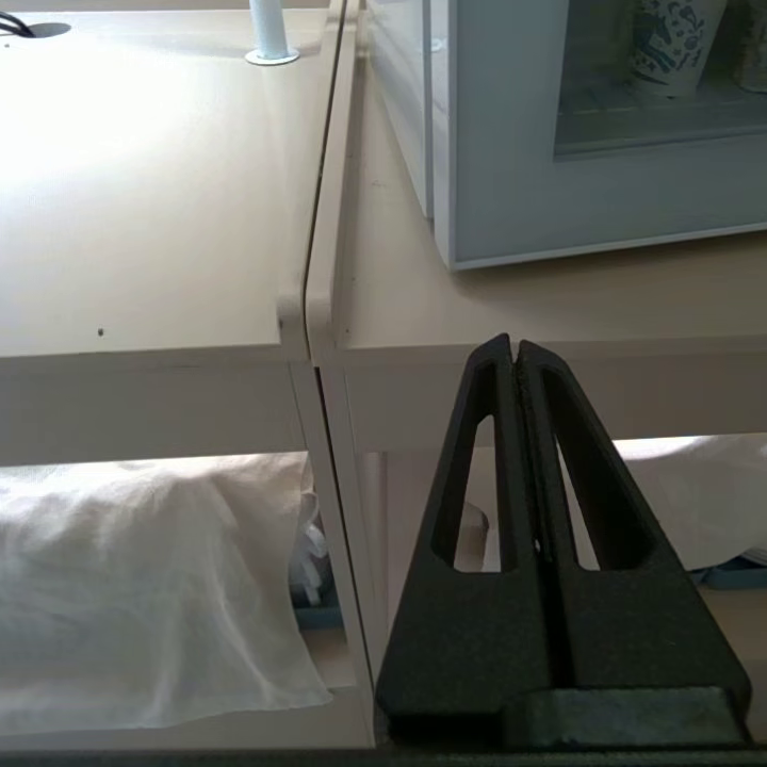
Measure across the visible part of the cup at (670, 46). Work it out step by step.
True span ~ 5.4 cm
Edges: (634, 44), (710, 49)
Span in pixels = sqrt((710 - 634)**2 + (49 - 44)**2) = 76 px
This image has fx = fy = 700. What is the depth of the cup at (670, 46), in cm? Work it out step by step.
Distance = focal length * true span / span in pixels = 700 * 5.4 / 76 = 49.7 cm
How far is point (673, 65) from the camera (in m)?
0.51
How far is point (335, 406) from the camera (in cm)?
43.6
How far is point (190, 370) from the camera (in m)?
0.41
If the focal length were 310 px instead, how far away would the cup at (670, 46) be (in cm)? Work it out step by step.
Distance = focal length * true span / span in pixels = 310 * 5.4 / 76 = 22.0 cm
